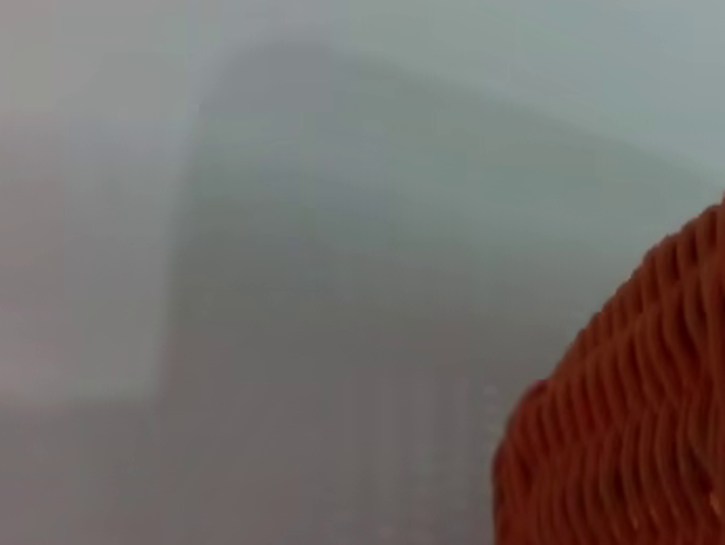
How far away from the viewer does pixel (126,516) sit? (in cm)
~28.3 cm
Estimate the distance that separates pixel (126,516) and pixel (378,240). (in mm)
~95 mm
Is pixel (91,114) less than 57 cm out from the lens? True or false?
true
